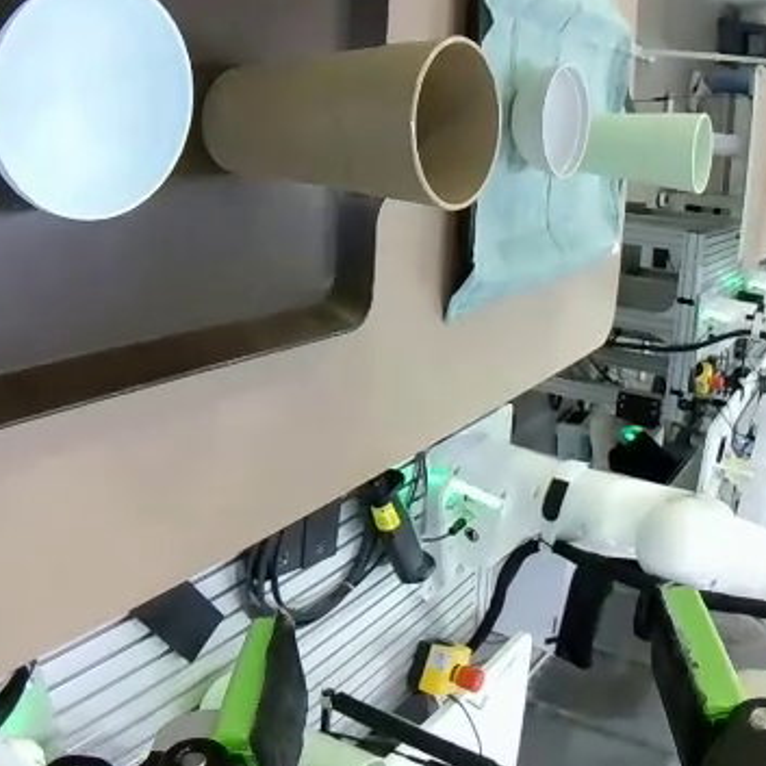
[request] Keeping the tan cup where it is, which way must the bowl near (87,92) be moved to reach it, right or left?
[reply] Right
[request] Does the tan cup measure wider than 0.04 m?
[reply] Yes
